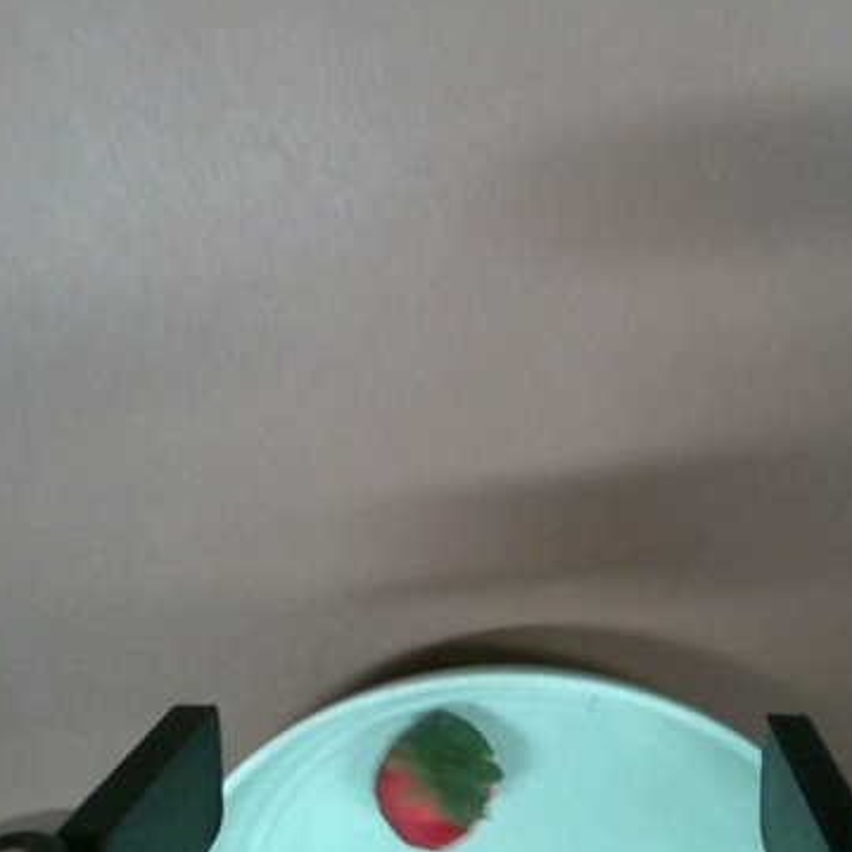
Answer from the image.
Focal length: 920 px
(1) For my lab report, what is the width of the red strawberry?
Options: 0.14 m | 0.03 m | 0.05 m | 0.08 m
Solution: 0.03 m
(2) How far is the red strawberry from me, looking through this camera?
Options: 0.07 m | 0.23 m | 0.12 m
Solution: 0.23 m
